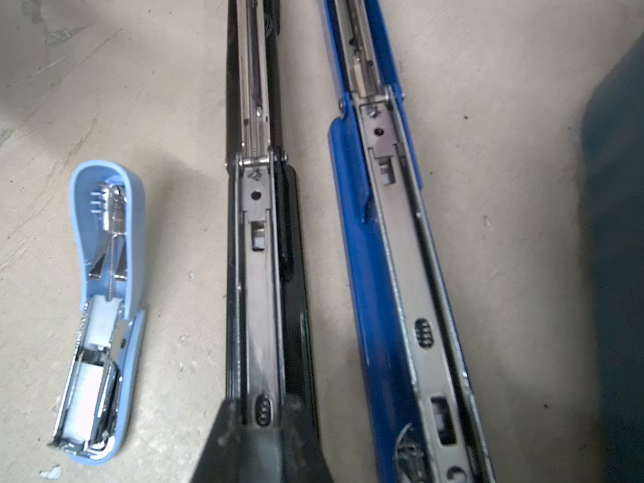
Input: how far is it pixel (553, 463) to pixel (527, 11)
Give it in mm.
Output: Estimated: 183 mm.
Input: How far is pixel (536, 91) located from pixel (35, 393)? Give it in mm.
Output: Just about 258 mm.
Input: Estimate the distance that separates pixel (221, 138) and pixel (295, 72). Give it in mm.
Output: About 51 mm, straight-line.
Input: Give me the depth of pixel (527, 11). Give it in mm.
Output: Around 187 mm.
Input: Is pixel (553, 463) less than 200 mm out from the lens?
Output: yes
